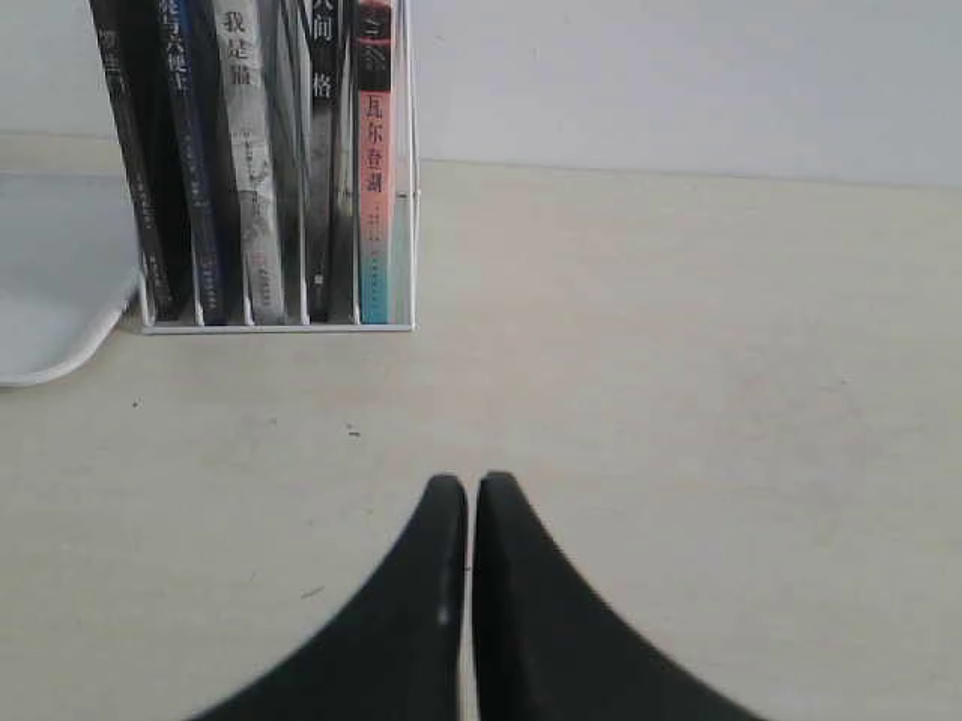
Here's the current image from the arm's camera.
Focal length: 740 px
**Question:** Splitting the image down the middle, would the left piece hold less or more of the blue book seen at (200, 181) than the right piece?
**Answer:** more

**Question:** Which side of the gripper, left or right, faces away from the blue book seen at (200, 181) in the camera image?
**Answer:** right

